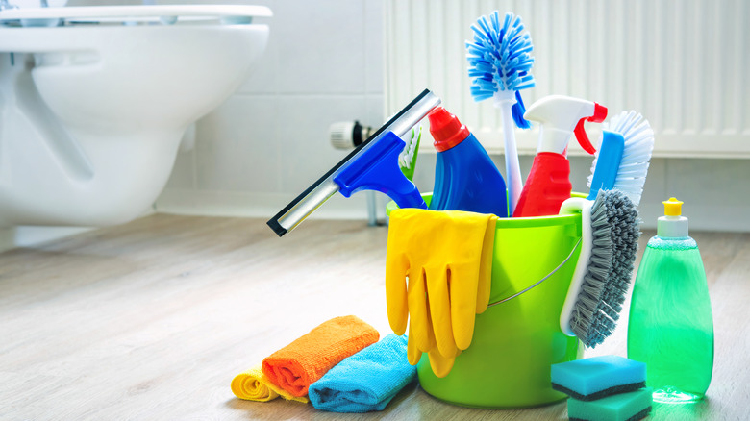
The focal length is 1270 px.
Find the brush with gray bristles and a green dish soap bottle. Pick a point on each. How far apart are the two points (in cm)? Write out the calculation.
Brush with gray bristles: pixel (600, 265), depth ≈ 160.5 cm
Green dish soap bottle: pixel (672, 313), depth ≈ 166.1 cm
Offset in the image plane ≈ 12.3 cm
Depth offset = 166.1 − 160.5 = 5.6 cm
Total distance = √(offset in the image plane² + depth offset²) = √(12.3² + 5.6²) = 13.5 cm
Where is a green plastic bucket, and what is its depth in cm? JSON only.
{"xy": [516, 320], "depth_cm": 166.5}
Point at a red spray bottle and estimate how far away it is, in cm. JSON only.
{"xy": [555, 151], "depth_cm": 173.5}
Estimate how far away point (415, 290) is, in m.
1.65
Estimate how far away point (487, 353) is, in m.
1.67
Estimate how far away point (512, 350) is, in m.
1.67
